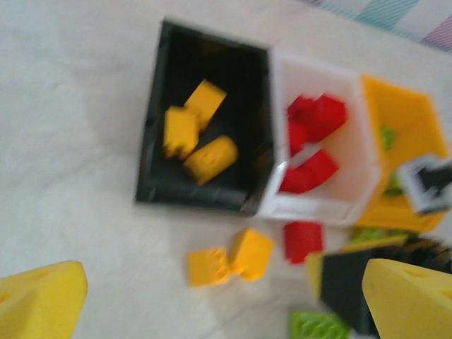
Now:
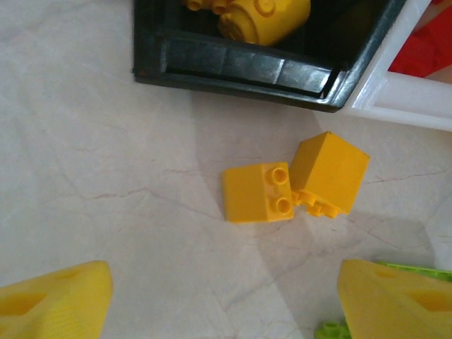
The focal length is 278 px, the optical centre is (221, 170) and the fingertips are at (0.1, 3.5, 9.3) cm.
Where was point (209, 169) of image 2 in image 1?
[177, 254]
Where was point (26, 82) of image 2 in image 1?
[68, 204]
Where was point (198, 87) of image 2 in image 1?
[171, 205]
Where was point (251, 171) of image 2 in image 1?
[202, 253]
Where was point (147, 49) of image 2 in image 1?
[142, 190]
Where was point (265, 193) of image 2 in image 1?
[210, 266]
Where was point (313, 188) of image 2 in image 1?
[241, 262]
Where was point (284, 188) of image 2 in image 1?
[222, 263]
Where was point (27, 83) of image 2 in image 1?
[68, 204]
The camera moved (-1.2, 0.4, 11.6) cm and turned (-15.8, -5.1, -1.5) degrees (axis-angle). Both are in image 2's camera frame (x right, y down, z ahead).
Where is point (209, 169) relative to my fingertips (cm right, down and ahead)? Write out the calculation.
Same point in image 1: (177, 254)
Lens distortion: small
Corrected for the turn = (177, 254) rotated by (15.8, 5.1, 1.5) degrees = (202, 174)
Disparity in x = 202 - 209 = -7 px, too small to triangulate
Estimated depth ≈ 17.2 cm
Right of the camera = (x - centre x) · depth / focal length = (209 - 221) · 17.2 / 278 = -0.7 cm
Down from the camera = (y - centre y) · depth / focal length = (169 - 170) · 17.2 / 278 = -0.1 cm
From the fingertips = (right, down, depth) - fingertips = (-0.7, -0.1, 17.2) - (0.1, 3.5, 9.3) = (-0.8, -3.6, 7.9) cm
Between the fingers? no
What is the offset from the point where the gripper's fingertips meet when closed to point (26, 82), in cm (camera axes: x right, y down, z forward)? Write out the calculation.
Same point in image 1: (68, 204)
Lens distortion: small
Corrected for the turn = (68, 204) rotated by (15.8, 5.1, 1.5) degrees = (98, 123)
Disparity in x = 98 - 26 = 72 px
Pixels from centre = 98 - 221 = -123 px
Depth = (focal length · move right - pixels from centre · move ahead) / disparity = (278 · (-1.2) - (-123) · 11.6) / 72 = (-333.6 - (-1426.8)) / 72 = 1093.2 / 72 = 15.2 cm
Right of the camera ≈ -10.8 cm
Down from the camera ≈ -4.9 cm
From the fingertips = (right, down, depth) - fingertips = (-10.8, -4.9, 15.2) - (0.1, 3.5, 9.3) = (-10.9, -8.4, 5.9) cm
Between the fingers? no
